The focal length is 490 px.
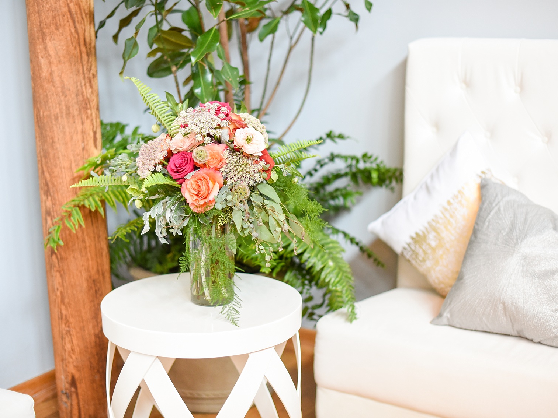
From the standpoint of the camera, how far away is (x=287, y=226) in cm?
112

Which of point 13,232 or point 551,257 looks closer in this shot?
point 551,257

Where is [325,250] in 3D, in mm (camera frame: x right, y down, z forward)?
(133, 119, 1406)

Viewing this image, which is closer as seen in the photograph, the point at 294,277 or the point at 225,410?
the point at 225,410

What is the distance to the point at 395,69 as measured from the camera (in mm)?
1876

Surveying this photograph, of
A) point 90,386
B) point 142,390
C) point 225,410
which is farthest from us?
point 90,386

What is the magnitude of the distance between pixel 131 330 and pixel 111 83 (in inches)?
51.6

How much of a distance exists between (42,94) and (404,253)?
1207 mm

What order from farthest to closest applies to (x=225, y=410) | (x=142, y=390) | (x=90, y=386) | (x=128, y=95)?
1. (x=128, y=95)
2. (x=90, y=386)
3. (x=142, y=390)
4. (x=225, y=410)

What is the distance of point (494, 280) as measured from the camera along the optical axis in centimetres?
125

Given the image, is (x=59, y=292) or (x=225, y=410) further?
(x=59, y=292)

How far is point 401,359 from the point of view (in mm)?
1255

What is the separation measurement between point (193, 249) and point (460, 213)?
0.83 metres

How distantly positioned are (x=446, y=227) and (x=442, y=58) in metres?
0.59

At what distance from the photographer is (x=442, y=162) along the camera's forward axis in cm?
159

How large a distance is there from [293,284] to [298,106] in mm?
855

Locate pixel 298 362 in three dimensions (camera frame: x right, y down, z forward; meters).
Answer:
(0.05, 0.39, 1.25)

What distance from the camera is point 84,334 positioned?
1551 mm

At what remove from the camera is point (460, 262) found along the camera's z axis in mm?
1469

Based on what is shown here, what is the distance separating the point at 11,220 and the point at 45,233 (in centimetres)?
21

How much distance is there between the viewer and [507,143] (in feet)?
5.18

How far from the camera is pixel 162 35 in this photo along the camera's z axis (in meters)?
1.67

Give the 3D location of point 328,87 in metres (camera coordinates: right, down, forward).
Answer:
(0.21, -0.51, 2.04)
